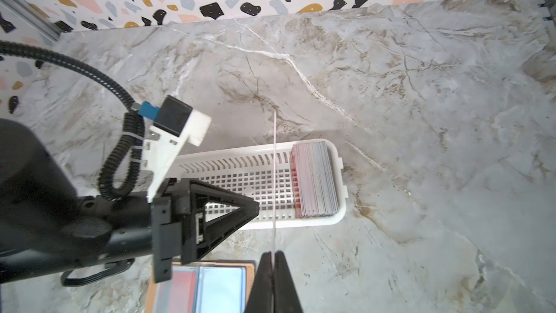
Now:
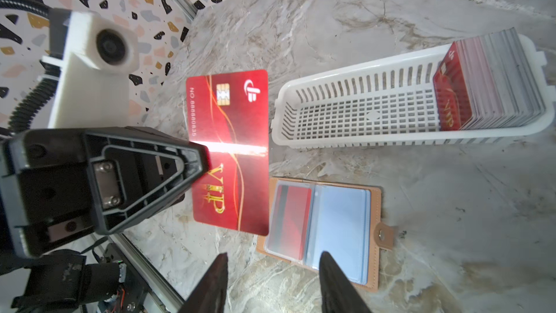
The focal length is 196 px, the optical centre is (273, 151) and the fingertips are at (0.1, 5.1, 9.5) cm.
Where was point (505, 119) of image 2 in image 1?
[320, 215]
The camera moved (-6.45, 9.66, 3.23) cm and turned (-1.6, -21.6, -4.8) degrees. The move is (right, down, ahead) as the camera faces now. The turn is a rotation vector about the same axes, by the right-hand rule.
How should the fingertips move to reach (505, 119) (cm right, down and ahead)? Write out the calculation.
Same point in image 1: (320, 215)
Lens distortion: small, but non-square pixels can throw off triangulation
Depth: about 16.6 cm
Right of the camera: about 19.8 cm
Down from the camera: about -2.5 cm
Offset = (right, down, depth) - fingertips = (19.8, -2.5, 16.6) - (0.1, 5.1, 9.5) = (19.7, -7.6, 7.1) cm
If I closed now, would that point be between the fingertips? no
